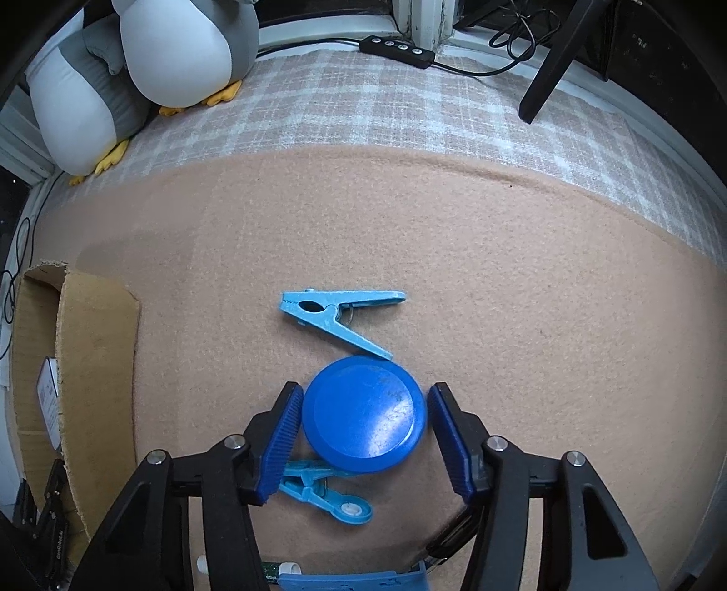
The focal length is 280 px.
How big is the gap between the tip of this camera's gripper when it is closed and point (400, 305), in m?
0.044

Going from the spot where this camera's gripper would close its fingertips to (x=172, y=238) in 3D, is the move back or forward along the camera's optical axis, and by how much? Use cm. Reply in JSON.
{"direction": "forward", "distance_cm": 1.9}

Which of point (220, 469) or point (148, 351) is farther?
point (148, 351)

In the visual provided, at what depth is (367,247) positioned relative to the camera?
13.6 centimetres

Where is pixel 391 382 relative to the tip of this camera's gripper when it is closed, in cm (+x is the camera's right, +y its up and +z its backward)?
(0.9, 1.0, 2.0)

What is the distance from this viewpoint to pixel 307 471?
0.353 feet

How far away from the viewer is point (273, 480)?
0.073 metres

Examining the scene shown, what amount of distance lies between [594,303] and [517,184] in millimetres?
83

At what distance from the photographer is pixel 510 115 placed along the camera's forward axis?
0.485 feet

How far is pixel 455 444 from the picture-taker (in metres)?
0.082

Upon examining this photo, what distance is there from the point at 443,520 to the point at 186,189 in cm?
25.8

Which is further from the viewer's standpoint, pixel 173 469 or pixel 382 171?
pixel 382 171

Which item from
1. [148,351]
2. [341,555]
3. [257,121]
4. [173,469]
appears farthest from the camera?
[257,121]

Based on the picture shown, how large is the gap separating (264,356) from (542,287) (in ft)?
0.483

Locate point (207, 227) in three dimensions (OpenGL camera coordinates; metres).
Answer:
(-0.096, 0.054, -0.146)

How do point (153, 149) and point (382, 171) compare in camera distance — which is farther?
point (153, 149)

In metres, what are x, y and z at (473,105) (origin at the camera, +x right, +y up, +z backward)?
(0.079, 0.153, -0.151)

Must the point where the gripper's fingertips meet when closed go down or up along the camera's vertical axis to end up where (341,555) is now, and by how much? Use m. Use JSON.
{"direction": "down", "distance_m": 0.094}

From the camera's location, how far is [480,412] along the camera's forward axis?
119 millimetres

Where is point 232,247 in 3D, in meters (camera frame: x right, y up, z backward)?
(-0.075, 0.039, -0.142)

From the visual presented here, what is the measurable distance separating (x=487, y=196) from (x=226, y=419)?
0.185 metres

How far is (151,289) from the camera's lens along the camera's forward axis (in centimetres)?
14.4

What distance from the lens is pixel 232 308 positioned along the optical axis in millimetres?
136

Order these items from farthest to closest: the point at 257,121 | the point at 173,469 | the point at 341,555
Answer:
the point at 257,121 → the point at 341,555 → the point at 173,469

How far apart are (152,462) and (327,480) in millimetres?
84

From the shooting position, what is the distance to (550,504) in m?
0.058
